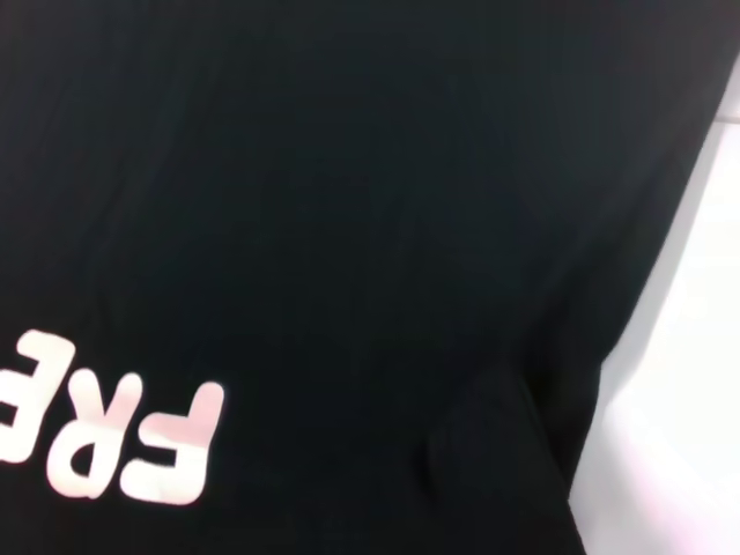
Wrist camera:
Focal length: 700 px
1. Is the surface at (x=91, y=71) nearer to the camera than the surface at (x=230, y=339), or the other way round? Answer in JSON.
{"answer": "surface at (x=230, y=339)"}
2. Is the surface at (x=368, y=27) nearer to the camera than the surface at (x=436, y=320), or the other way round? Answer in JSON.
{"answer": "surface at (x=436, y=320)"}
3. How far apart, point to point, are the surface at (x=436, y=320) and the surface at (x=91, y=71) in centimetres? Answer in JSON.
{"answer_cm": 25.1}
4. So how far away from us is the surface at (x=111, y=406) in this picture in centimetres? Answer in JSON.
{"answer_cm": 28.8}
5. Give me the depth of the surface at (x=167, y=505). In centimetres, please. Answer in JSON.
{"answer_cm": 26.3}
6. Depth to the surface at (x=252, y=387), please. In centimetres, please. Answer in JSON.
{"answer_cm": 27.8}
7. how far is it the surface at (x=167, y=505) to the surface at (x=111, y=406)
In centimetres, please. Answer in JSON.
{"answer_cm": 5.1}
